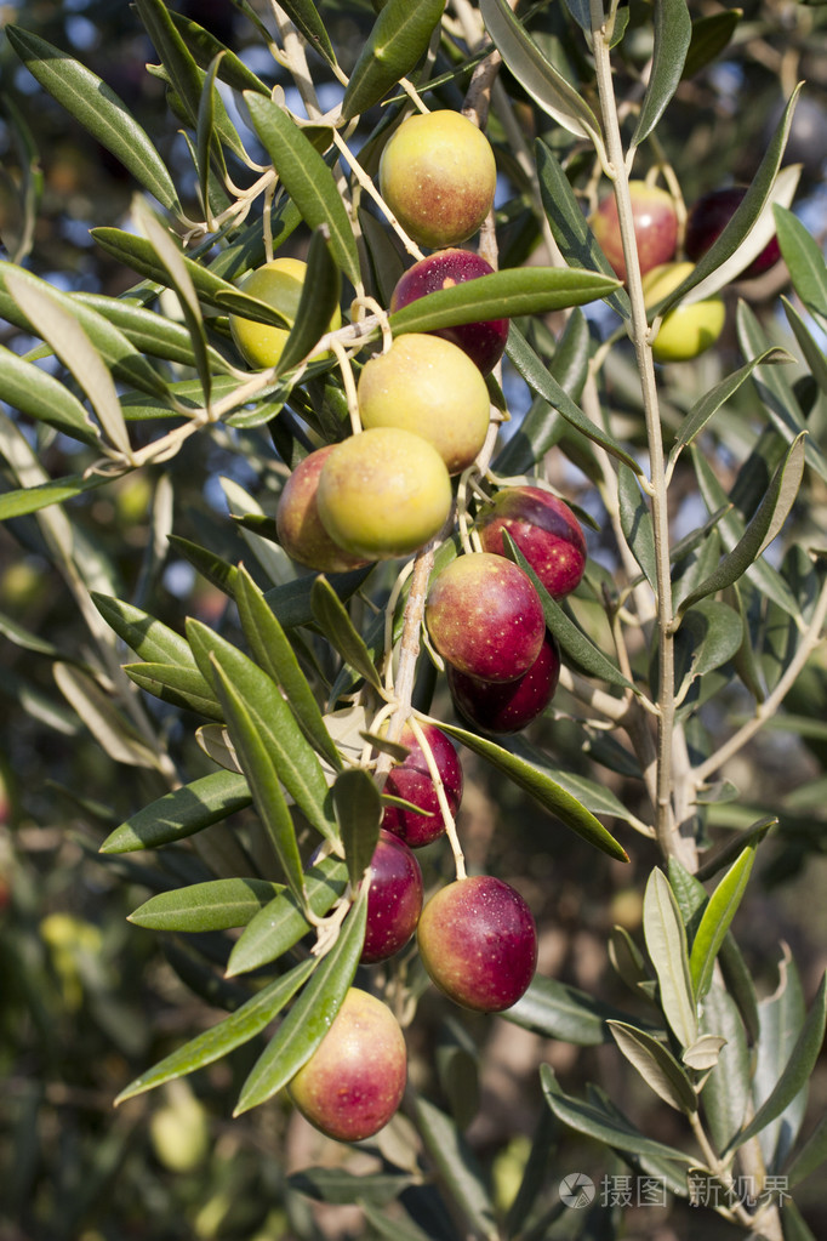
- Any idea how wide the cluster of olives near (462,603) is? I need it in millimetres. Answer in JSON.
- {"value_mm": 44}
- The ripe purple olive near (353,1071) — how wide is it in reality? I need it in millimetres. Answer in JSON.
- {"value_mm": 15}
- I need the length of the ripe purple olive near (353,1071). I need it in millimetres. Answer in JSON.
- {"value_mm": 22}
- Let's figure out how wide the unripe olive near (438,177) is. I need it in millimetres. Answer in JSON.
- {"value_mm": 19}
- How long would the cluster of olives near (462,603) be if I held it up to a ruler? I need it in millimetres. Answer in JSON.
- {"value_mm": 159}
